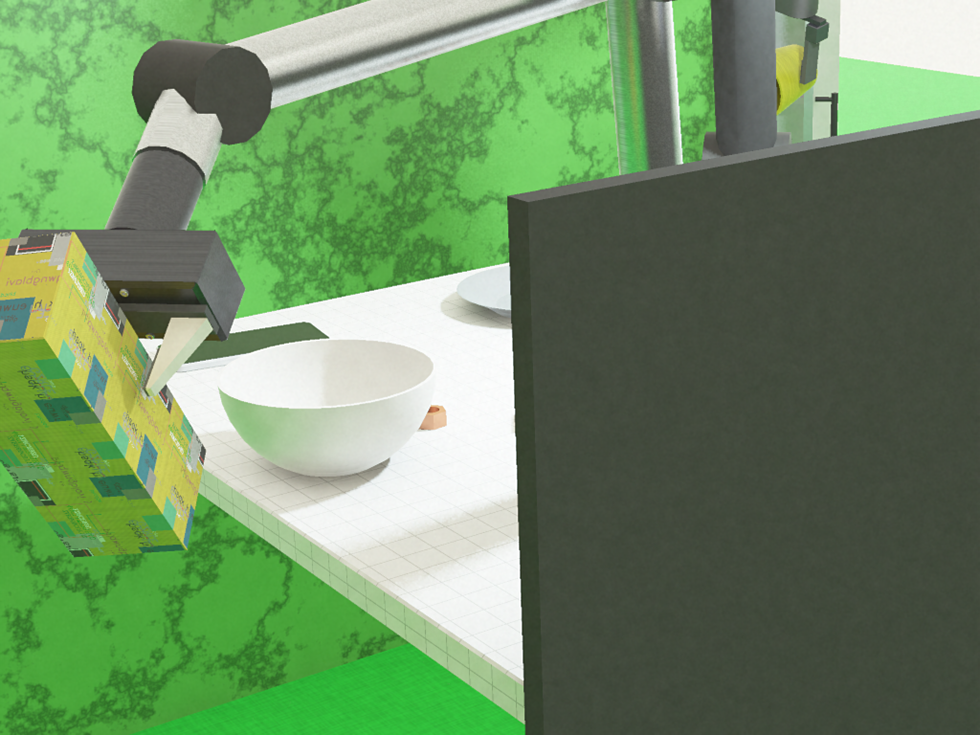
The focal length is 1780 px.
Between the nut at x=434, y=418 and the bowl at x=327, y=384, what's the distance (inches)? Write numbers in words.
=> Four inches
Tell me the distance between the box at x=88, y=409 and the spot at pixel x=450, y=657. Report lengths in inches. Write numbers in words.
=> Thirteen inches
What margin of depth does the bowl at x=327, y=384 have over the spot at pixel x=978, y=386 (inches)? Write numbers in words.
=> Twelve inches
